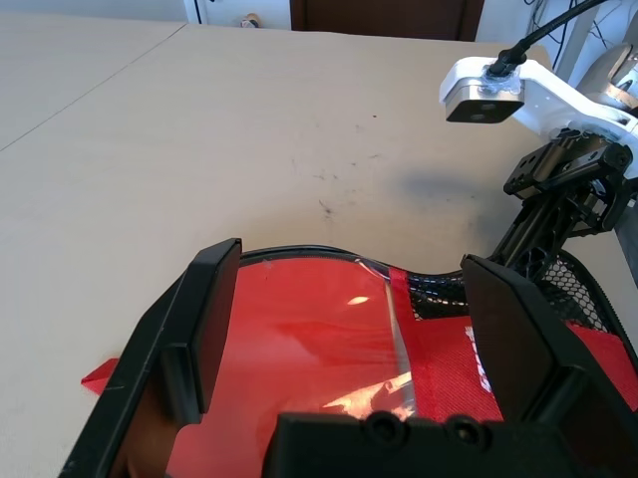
measured depth of the spot at pixel <606, 417>: 7.0 cm.
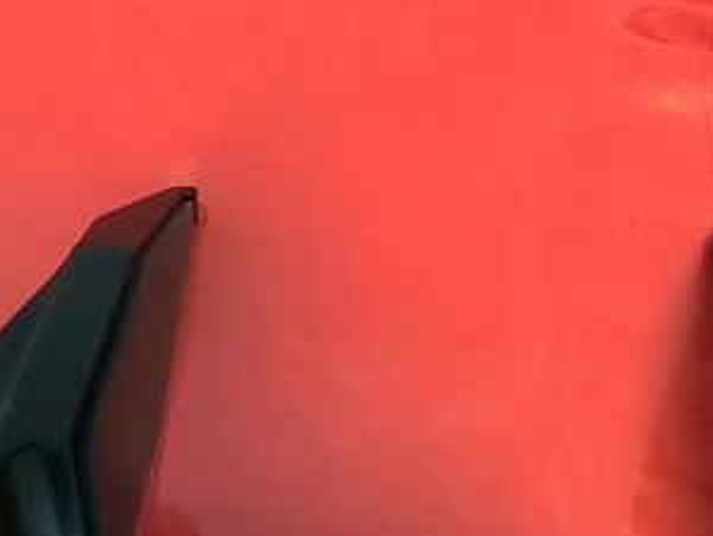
measured depth of the spot at pixel <106, 400>: 8.7 cm.
